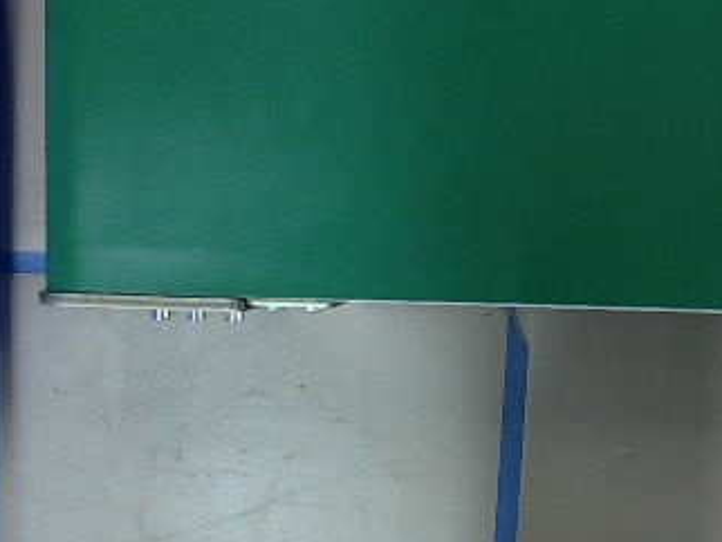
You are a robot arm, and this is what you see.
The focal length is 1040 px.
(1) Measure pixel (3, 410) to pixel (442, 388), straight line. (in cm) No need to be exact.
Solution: 20 cm
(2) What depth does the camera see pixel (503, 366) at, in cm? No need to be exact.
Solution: 46 cm
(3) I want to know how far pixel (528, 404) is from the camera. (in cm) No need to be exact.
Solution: 46 cm
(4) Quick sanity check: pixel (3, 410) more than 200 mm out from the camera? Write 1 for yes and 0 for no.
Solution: 1
